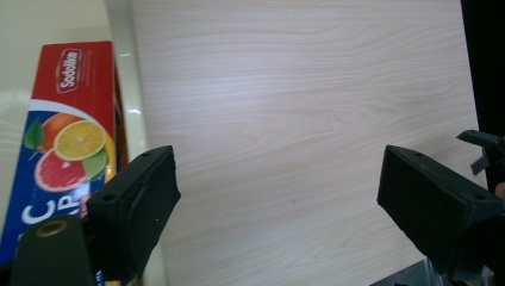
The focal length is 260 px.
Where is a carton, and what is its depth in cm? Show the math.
Location: (63, 137)
Endpoints: (20, 145), (116, 166)
Apparent span = sqrt((116 - 20)^2 + (166 - 145)^2) = 98 px
Physical span: about 5.8 cm
Depth = focal length * physical span / apparent span = 260 * 5.8 / 98 = 15.4 cm
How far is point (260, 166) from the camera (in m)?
0.32
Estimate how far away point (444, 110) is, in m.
0.44
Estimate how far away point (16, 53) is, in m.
0.24
